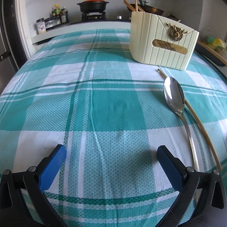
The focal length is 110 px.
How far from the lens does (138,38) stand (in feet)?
0.64

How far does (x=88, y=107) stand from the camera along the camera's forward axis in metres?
0.15

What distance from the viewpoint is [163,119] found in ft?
0.45

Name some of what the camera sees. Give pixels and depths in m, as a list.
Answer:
- checked cloth (94, 104): 0.149 m

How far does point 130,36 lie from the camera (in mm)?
253

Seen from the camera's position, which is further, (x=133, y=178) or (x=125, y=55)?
(x=125, y=55)

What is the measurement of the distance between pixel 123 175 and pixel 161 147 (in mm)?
47

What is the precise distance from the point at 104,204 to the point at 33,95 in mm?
205

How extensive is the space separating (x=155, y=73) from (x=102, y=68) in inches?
4.47

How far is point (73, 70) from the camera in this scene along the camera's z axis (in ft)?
0.67

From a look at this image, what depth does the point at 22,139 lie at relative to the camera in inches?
4.29

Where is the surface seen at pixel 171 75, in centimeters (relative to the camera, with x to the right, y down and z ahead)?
(13.4, -8.7, 21.1)

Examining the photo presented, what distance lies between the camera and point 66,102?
0.15m

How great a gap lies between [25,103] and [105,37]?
395 mm

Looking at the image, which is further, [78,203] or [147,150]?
[147,150]

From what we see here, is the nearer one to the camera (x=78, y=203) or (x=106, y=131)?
(x=78, y=203)

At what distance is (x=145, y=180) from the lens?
0.09m

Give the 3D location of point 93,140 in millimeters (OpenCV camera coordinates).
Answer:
(-22, 30, 118)
